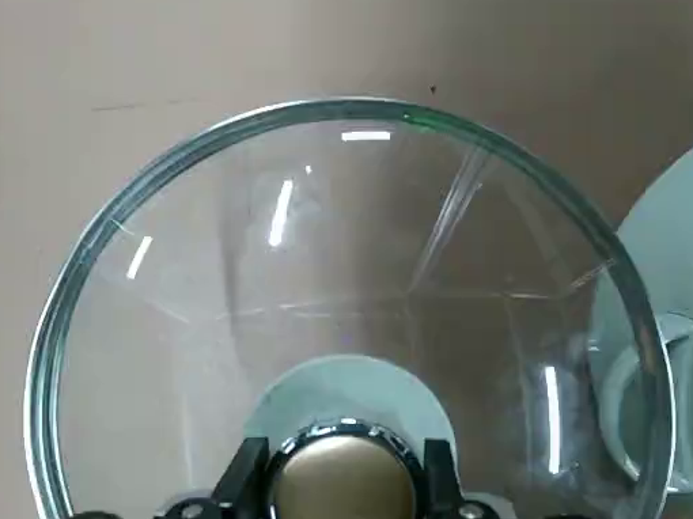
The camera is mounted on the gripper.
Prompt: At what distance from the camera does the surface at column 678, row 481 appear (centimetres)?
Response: 20.3 centimetres

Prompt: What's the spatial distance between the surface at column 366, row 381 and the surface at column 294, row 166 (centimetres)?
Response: 16.3 centimetres

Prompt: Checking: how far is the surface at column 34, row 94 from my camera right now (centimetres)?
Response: 32.2 centimetres

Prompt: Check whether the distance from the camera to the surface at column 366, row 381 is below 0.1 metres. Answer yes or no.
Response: no

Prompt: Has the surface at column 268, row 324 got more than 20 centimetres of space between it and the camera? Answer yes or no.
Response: yes

